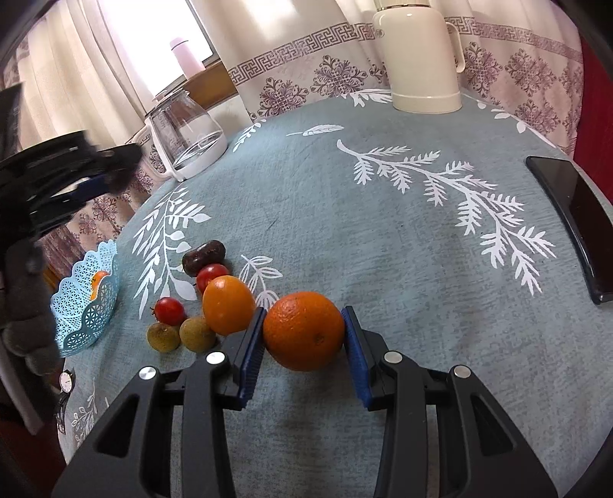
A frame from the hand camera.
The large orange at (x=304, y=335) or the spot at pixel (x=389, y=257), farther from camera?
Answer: The spot at pixel (x=389, y=257).
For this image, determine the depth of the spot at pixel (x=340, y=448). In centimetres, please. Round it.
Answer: 8 cm.
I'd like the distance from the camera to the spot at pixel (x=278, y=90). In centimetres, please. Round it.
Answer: 50 cm.
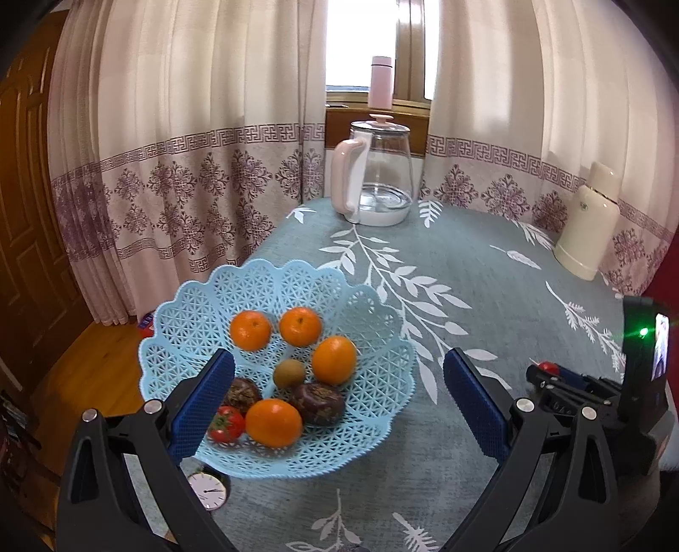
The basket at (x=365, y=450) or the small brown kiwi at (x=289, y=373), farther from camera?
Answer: The small brown kiwi.
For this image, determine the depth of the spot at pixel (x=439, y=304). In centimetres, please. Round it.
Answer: 31 cm.
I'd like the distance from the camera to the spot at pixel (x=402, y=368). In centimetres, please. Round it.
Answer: 19 cm.
